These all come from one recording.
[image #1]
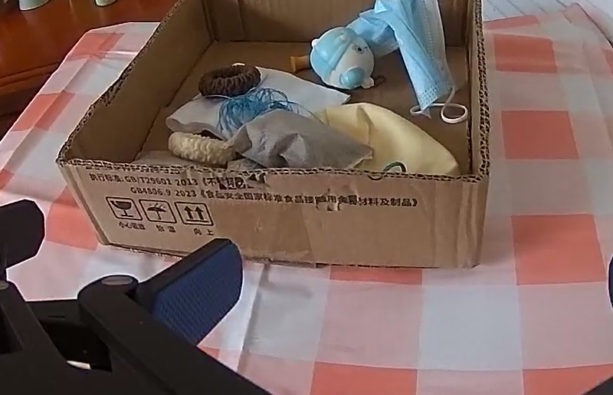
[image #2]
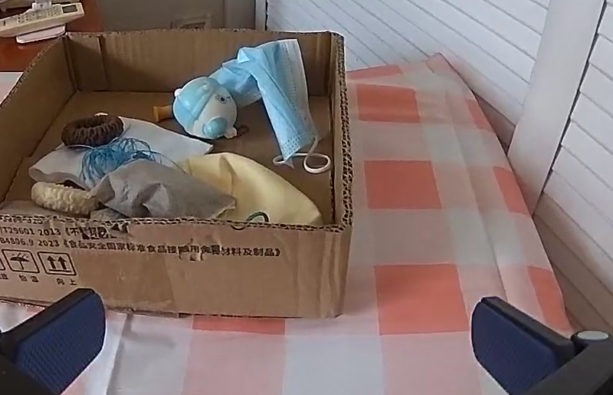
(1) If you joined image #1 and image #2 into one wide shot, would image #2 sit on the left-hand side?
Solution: no
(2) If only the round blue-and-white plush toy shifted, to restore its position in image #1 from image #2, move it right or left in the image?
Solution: right
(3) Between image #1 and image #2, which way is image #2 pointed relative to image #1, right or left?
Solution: right
